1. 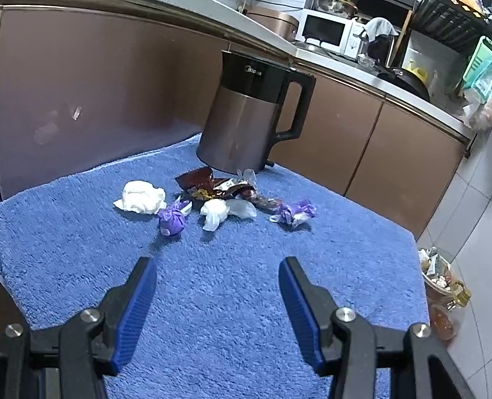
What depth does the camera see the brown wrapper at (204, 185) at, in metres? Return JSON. {"result_m": 0.392}
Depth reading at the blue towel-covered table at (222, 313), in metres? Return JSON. {"result_m": 0.262}
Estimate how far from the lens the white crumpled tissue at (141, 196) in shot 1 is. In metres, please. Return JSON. {"result_m": 0.350}
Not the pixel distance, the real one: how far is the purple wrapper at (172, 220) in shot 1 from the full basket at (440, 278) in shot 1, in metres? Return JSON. {"result_m": 1.013}
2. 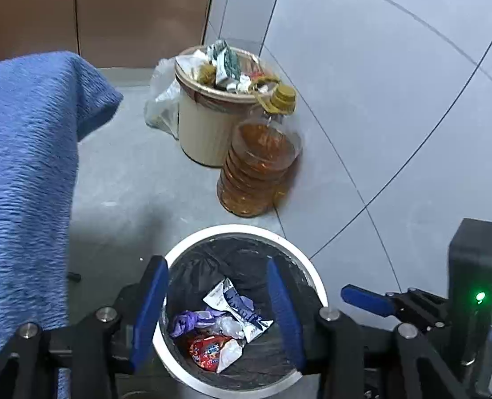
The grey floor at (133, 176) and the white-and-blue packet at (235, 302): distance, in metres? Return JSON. {"result_m": 0.454}
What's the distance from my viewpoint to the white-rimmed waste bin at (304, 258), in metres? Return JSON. {"result_m": 0.396}
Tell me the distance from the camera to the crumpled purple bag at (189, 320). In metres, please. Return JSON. {"result_m": 0.417}
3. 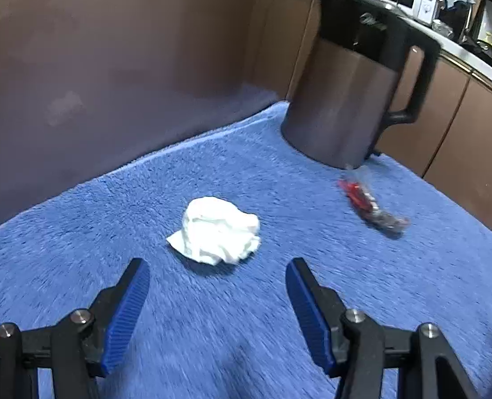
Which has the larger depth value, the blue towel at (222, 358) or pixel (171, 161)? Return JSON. {"result": "pixel (171, 161)"}
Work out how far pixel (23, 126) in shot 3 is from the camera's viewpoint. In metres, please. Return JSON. {"result_m": 0.158}
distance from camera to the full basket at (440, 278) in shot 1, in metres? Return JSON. {"result_m": 0.815}
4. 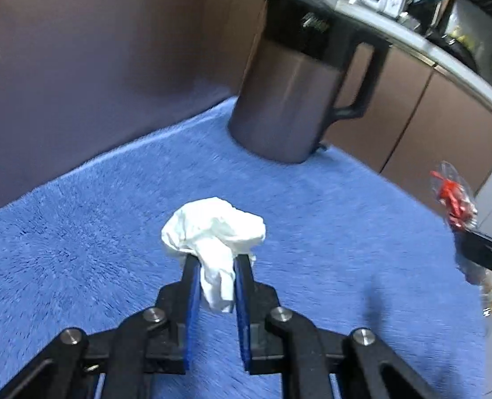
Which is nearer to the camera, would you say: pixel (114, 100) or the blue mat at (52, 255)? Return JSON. {"result": "blue mat at (52, 255)"}
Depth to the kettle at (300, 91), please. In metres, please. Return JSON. {"result_m": 0.347}
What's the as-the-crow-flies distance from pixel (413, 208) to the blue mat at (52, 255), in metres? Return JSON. {"result_m": 0.549}
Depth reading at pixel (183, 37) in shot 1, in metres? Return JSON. {"result_m": 0.461}
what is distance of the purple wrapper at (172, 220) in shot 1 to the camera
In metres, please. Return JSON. {"result_m": 0.318}
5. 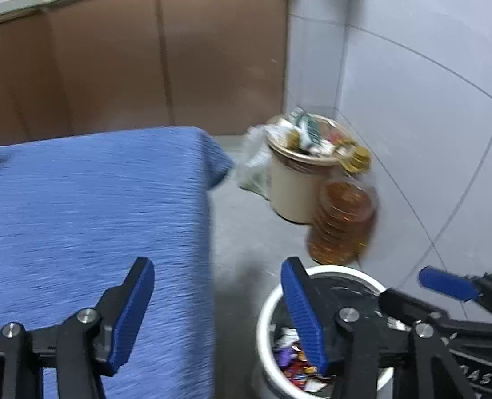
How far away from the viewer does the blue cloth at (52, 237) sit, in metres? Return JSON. {"result_m": 0.231}
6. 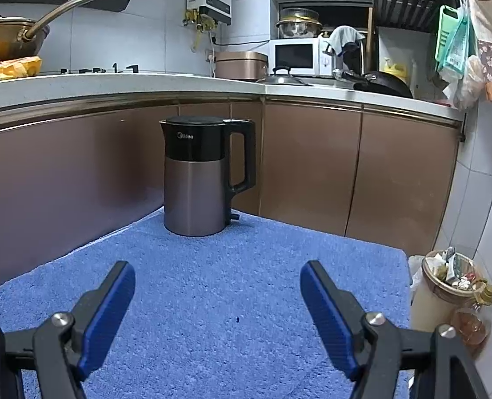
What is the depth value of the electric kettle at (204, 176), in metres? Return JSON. {"result_m": 0.539}
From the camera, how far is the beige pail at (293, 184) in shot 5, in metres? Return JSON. {"result_m": 0.773}
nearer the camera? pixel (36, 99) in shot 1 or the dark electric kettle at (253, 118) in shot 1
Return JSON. {"result": "pixel (36, 99) in shot 1"}
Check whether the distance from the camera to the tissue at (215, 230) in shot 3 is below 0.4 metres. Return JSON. {"result": true}
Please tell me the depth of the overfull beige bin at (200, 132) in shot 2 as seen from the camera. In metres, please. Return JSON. {"result_m": 0.685}
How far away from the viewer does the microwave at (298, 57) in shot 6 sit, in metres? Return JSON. {"result_m": 1.527}
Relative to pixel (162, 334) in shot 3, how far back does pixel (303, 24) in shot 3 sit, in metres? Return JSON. {"result_m": 0.277}
